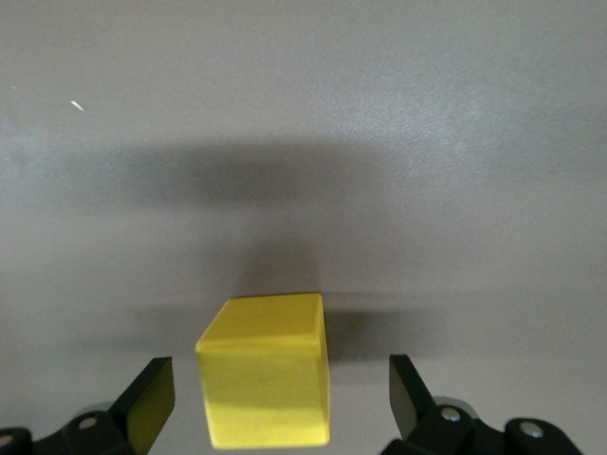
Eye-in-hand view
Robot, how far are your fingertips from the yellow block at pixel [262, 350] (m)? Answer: 0.02m
